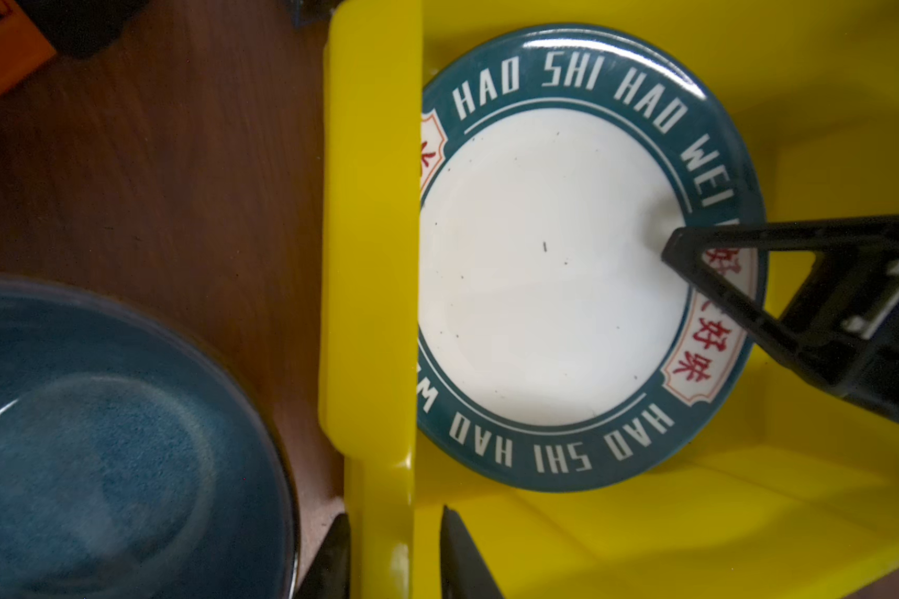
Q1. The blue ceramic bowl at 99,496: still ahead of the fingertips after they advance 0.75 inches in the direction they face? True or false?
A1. true

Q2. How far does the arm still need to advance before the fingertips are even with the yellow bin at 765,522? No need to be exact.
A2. 2 inches

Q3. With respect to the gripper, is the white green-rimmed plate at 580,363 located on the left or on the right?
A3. right

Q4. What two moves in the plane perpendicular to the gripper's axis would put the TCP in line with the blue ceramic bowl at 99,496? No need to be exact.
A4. left: 4 inches and down: 1 inch

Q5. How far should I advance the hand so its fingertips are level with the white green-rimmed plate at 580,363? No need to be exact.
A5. 4 inches

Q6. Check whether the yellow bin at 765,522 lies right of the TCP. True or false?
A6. true

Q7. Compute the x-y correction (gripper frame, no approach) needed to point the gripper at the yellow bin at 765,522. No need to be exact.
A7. right: 7 inches and down: 3 inches

